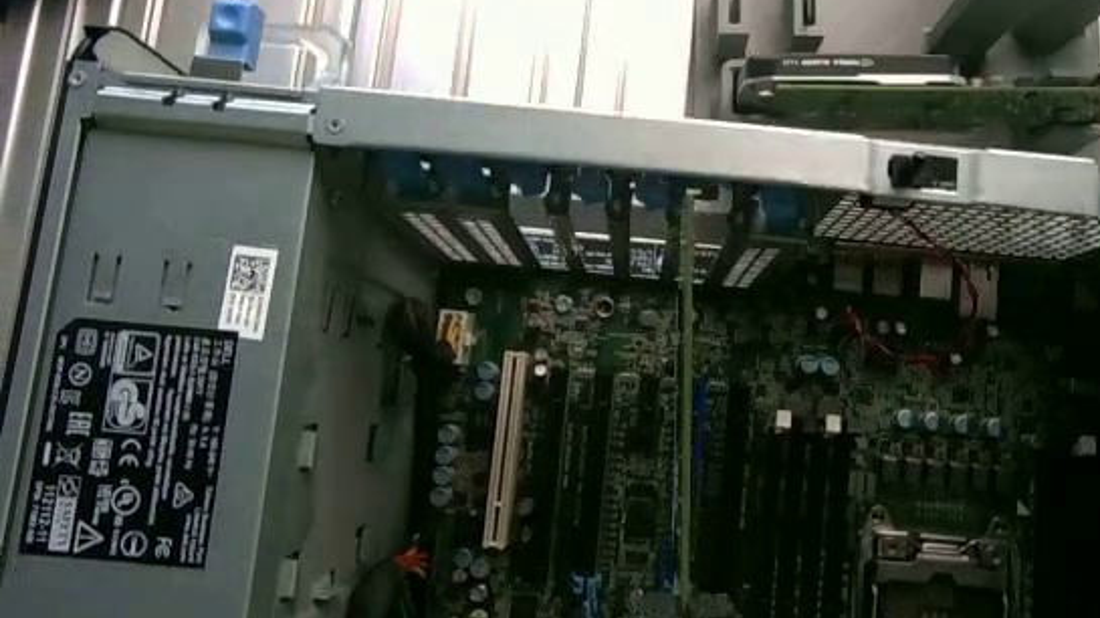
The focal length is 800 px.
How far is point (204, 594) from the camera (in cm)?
21.0
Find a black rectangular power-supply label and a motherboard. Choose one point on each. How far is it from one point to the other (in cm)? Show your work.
Black rectangular power-supply label: pixel (136, 398), depth ≈ 21.6 cm
Motherboard: pixel (868, 425), depth ≈ 36.4 cm
Offset across the image ≈ 24.4 cm
Depth offset = 36.4 − 21.6 = 14.8 cm
Total distance = √(offset across the image² + depth offset²) = √(24.4² + 14.8²) = 28.5 cm
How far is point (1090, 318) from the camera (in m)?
0.371
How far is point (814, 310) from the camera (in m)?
0.370
